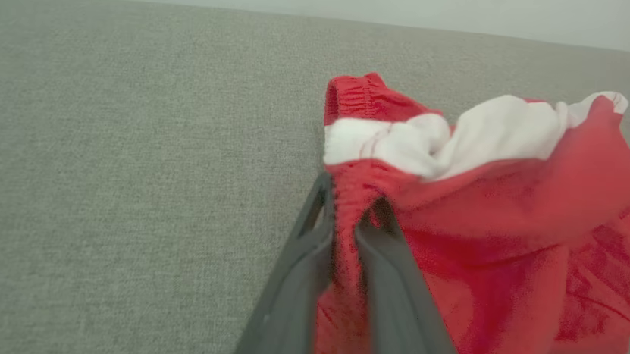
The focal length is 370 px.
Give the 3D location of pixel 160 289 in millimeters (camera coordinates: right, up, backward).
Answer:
(-69, -50, -168)

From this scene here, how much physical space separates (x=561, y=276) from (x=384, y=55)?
25.3 cm

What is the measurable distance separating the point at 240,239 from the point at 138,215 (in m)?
0.053

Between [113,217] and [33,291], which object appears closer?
[33,291]

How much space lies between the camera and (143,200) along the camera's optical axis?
194 millimetres

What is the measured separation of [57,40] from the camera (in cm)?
28.3

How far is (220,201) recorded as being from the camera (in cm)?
19.9

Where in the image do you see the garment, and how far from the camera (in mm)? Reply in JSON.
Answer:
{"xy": [522, 248], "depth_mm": 132}

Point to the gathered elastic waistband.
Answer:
(355, 100)

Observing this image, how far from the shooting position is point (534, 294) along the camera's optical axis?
12.7cm

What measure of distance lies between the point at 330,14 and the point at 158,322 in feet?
1.658

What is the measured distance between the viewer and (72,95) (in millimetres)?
240

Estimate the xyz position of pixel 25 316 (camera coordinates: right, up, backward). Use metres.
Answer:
(-0.119, -0.058, -0.155)

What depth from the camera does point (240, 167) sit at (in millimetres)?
215

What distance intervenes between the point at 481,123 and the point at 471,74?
9.09 inches

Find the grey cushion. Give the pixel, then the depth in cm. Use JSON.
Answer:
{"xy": [43, 187], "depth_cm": 19.3}

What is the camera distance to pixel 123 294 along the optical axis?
165 millimetres

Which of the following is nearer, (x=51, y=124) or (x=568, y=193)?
(x=568, y=193)

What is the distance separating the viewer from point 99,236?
180mm

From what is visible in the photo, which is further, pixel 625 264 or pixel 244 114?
pixel 244 114
